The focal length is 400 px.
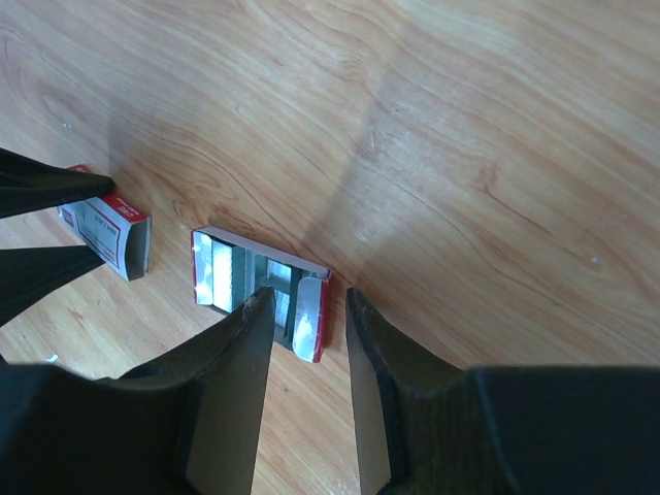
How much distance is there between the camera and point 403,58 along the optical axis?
11.6cm

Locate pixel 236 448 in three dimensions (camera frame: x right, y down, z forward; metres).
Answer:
(-0.020, 0.045, 0.089)

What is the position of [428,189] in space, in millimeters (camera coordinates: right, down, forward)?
(31, -17, 124)

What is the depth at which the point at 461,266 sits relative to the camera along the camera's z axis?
125mm

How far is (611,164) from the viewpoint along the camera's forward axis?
0.315ft

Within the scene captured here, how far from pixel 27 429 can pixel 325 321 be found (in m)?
0.126

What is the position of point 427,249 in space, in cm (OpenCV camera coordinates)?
(3.2, 0.1, 13.0)

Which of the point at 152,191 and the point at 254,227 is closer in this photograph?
the point at 254,227

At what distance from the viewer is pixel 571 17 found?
0.092 metres

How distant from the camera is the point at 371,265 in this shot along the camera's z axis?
14.3 cm

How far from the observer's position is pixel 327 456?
187mm

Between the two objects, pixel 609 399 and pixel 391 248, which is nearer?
pixel 609 399

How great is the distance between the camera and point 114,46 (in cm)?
18.9

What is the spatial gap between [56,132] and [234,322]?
0.217 m

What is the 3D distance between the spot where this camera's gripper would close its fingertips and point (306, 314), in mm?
8

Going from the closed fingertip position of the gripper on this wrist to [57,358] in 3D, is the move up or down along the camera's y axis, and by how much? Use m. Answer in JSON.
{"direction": "down", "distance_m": 0.083}

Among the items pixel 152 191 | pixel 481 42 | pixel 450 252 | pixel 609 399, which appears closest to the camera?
pixel 609 399

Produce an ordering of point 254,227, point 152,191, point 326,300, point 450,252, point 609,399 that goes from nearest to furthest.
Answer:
point 609,399
point 450,252
point 326,300
point 254,227
point 152,191

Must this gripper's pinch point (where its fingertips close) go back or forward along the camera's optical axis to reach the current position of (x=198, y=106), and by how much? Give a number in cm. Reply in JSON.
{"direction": "forward", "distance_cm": 2.0}

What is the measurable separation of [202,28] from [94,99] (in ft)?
0.305

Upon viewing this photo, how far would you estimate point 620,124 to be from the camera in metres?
0.093

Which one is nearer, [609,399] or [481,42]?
[609,399]

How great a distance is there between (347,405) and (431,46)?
13.9 cm

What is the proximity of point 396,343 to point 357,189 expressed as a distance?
62mm

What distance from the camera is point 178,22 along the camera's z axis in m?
0.161

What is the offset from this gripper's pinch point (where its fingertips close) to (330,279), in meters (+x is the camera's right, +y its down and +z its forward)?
(0.008, -0.006, 0.007)

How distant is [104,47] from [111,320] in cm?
17.3
